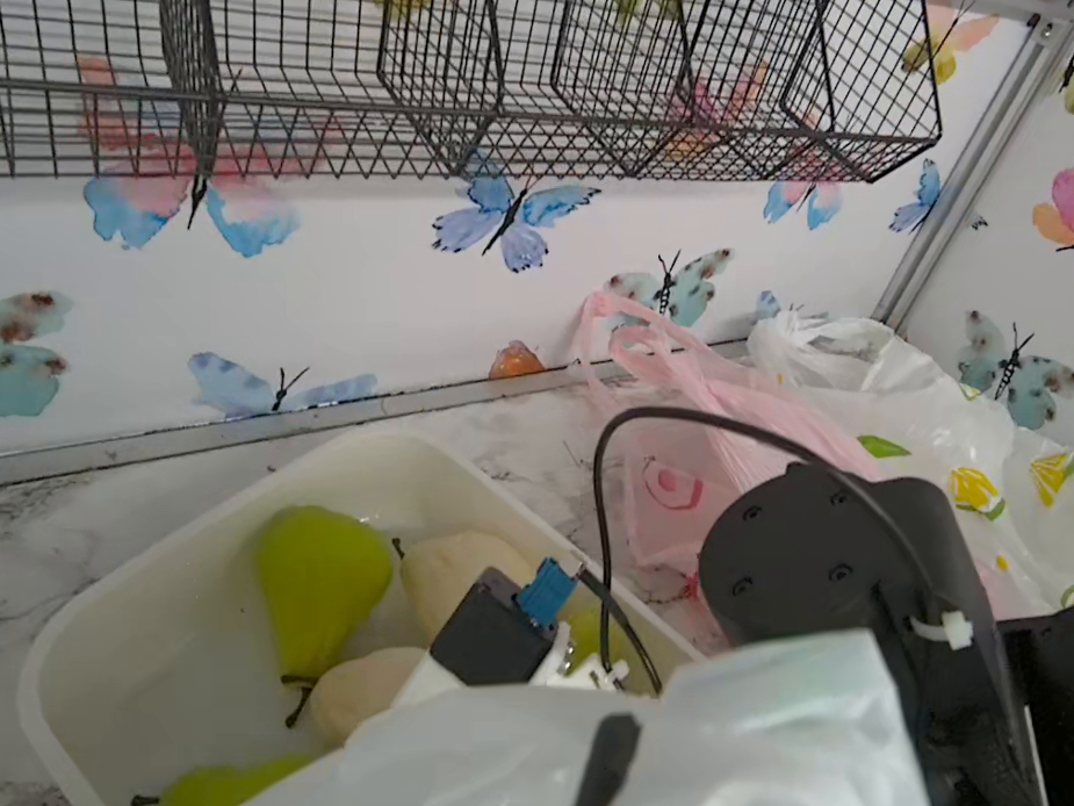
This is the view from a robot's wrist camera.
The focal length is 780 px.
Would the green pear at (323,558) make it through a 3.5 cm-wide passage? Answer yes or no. No.
